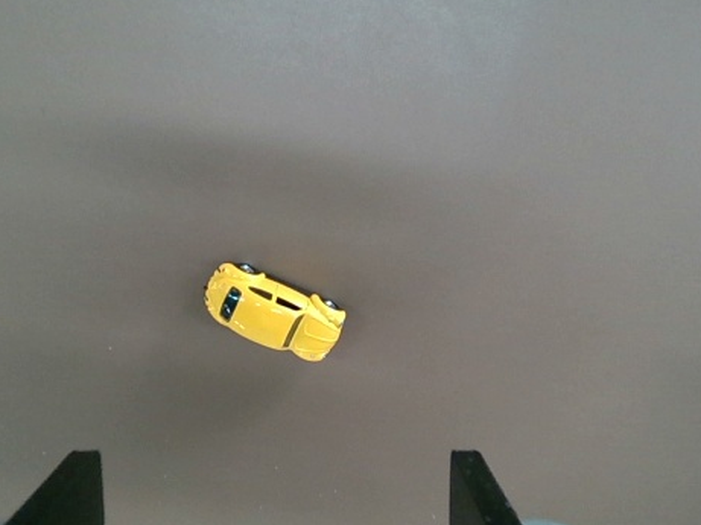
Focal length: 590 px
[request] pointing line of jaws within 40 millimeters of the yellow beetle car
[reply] yes
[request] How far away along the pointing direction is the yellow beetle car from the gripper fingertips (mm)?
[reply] about 256 millimeters
